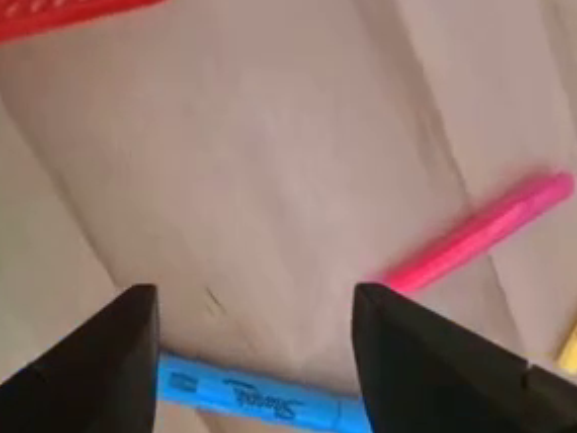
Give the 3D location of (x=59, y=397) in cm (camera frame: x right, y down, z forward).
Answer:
(-2.4, 1.9, 6.5)

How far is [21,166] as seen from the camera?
0.227 m

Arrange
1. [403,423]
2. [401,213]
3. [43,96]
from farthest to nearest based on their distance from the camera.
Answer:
[401,213] > [43,96] > [403,423]

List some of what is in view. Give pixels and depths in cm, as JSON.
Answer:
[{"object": "blue marker", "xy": [256, 407], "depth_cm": 26.6}]

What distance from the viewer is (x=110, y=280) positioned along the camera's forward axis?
25.0cm

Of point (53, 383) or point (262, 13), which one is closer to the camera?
point (53, 383)

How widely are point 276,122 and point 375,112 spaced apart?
0.037 m

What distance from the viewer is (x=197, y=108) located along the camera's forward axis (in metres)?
0.231

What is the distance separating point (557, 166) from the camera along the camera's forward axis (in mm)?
267

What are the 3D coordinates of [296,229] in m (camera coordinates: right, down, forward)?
(0.002, 0.005, 0.256)

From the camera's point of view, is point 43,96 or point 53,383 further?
point 43,96

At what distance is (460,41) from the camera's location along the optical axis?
241mm

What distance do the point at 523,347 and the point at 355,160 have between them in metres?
0.118

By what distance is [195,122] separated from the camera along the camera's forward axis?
0.765 feet

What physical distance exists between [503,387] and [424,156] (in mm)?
188

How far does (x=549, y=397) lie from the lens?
0.235ft

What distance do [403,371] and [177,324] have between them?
185 mm

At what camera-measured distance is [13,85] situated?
216 millimetres
